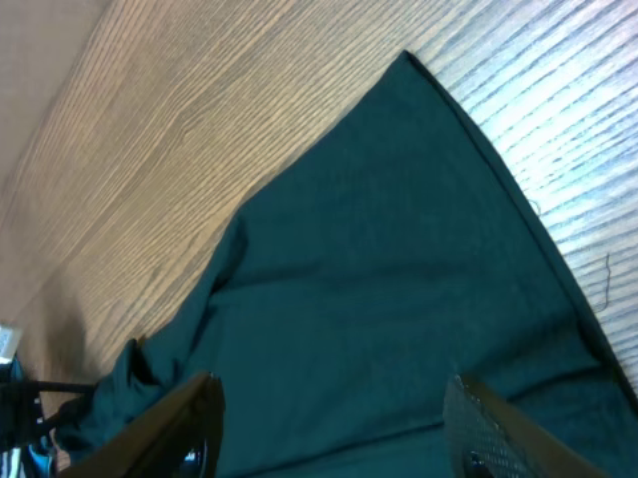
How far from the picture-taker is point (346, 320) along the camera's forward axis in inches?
12.71

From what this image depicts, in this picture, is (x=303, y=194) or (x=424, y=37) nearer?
(x=424, y=37)

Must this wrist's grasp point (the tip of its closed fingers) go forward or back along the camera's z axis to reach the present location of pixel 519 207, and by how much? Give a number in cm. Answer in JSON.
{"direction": "forward", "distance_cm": 15.0}

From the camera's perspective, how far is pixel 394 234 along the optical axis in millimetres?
292

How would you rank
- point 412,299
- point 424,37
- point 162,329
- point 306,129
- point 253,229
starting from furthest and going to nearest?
point 162,329, point 253,229, point 306,129, point 412,299, point 424,37

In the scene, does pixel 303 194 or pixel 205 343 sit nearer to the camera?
pixel 303 194

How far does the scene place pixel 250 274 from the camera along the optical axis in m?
0.371

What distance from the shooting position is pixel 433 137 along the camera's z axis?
26.8 centimetres

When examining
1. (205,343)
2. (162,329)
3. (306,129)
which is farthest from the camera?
(162,329)

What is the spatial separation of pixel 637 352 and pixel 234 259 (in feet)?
0.959

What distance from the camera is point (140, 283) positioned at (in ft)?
1.533

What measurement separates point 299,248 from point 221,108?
14.1cm

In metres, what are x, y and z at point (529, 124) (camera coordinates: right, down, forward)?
(0.118, -0.065, 0.237)

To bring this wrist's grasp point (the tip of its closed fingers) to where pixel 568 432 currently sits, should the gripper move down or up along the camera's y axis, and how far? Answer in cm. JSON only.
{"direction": "down", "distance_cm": 7.5}

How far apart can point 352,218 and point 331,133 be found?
0.063 m

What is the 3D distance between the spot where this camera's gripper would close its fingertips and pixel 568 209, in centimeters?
19.8

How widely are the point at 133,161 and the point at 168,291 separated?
13.9 cm

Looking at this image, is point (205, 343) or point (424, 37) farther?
point (205, 343)

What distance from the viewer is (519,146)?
0.792 ft

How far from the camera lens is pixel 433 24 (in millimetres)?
260

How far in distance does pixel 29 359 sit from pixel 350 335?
57.6cm

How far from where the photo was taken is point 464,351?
0.896 feet

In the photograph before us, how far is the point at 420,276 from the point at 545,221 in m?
0.084

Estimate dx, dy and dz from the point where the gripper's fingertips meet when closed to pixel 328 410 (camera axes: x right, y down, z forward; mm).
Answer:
(5, 101, 245)

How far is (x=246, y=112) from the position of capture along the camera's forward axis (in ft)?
1.160

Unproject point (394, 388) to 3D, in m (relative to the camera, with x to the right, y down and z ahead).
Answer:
(0.054, 0.106, 0.305)

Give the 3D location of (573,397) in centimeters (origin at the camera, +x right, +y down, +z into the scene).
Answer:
(14.1, 8.8, 23.3)
